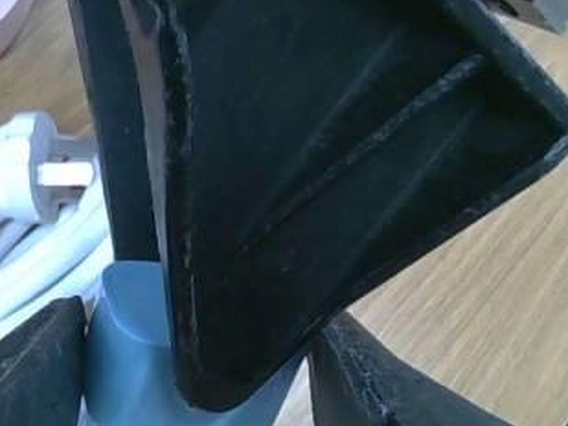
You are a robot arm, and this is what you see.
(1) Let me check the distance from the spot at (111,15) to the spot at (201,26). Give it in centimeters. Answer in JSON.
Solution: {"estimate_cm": 4.7}
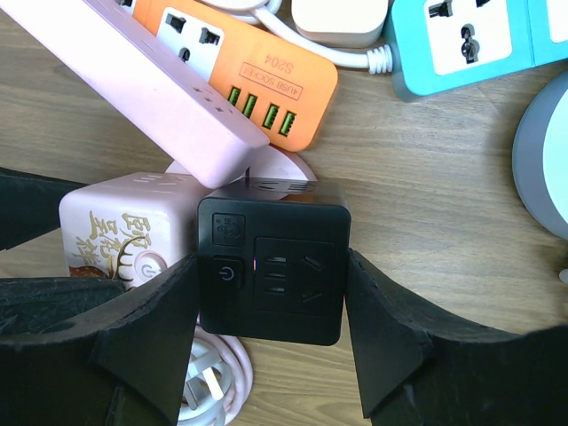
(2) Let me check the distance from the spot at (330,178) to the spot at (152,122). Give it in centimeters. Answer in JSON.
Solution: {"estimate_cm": 10.7}
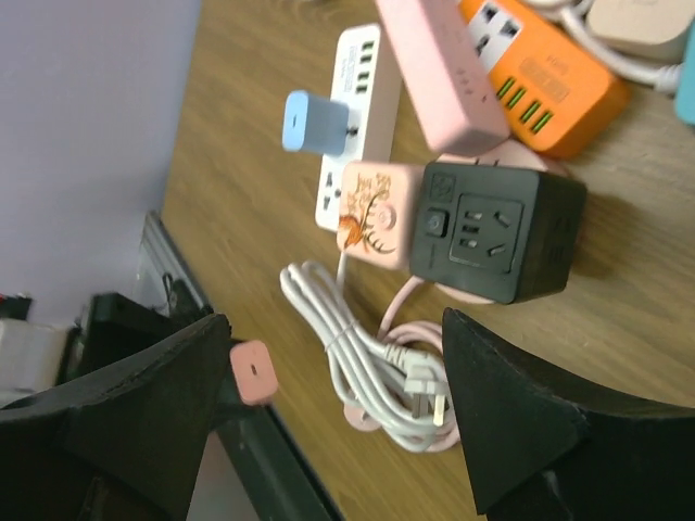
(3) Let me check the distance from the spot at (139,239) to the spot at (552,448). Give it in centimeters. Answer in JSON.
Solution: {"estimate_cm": 87.0}
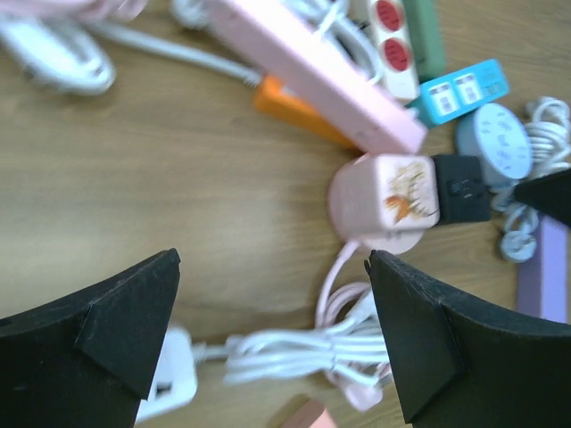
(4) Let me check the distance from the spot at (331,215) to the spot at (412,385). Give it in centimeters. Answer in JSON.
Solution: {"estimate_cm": 22.7}
